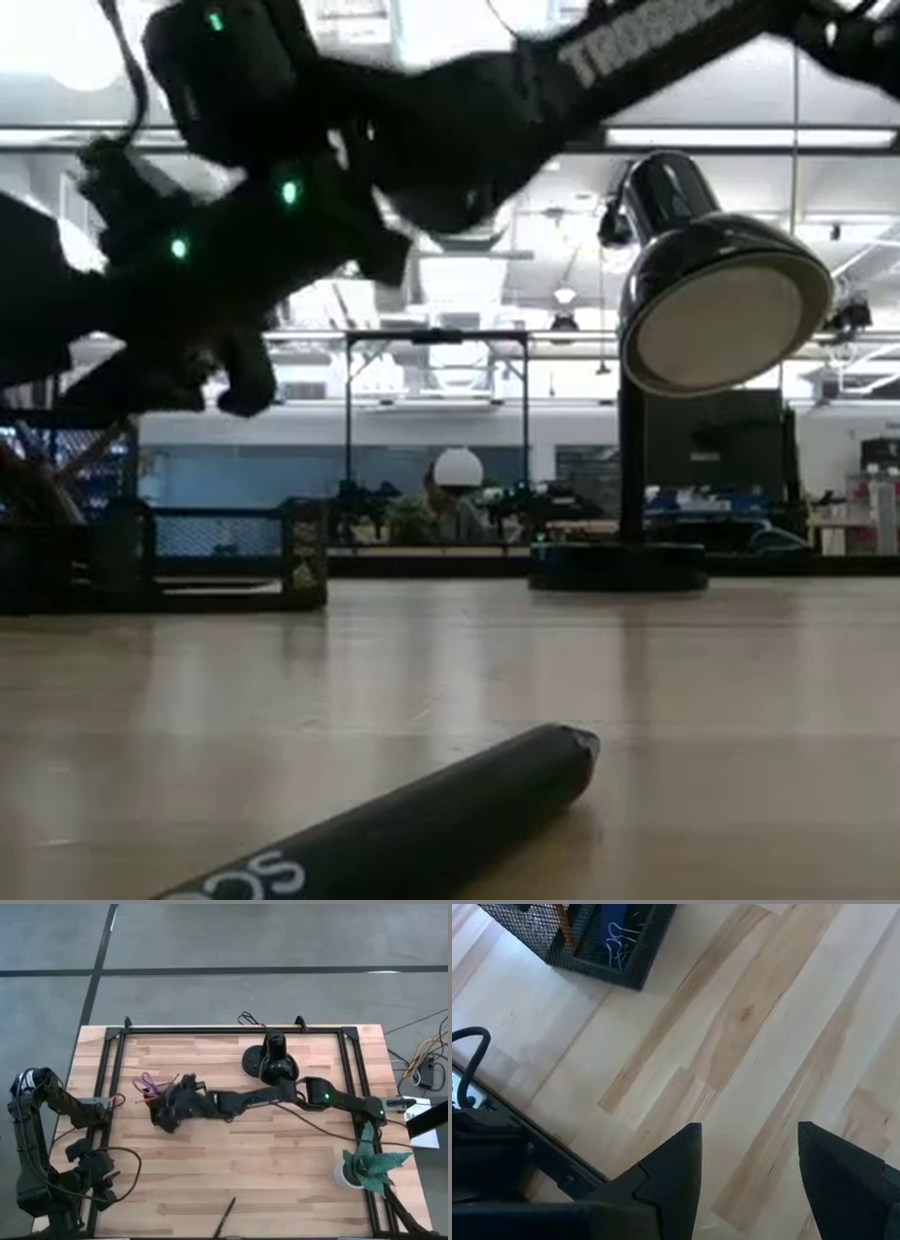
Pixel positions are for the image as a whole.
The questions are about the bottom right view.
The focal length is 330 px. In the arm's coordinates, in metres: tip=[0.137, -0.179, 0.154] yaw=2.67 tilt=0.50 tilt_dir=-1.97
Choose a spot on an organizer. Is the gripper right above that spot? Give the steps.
Organizer: at (582, 936)
Going straight down, the gripper lands at: (742, 1133)
Offset right in the picture ≈ -0.137 m
Offset up in the picture ≈ 0.168 m
Picture right, in the arm's axes = (cos(yaw), sin(yaw)) = (cos(2.67), sin(2.67)) = (-0.891, 0.454)
Picture up, in the arm's axes = (-sin(yaw), cos(yaw)) = (-0.454, -0.891)
Move = offset right × picture right + offset up × picture up = -0.137 × (-0.891, 0.454) + 0.168 × (-0.454, -0.891) = (0.046, -0.212) m
New position = tip + move = (0.137, -0.179) + (0.046, -0.212) = (0.183, -0.391) m
Length of the move = √(0.046² + (-0.212)²) = 0.217 m
Lined up (within 0.02 m)? 0.217 ≥ 0.02, so no
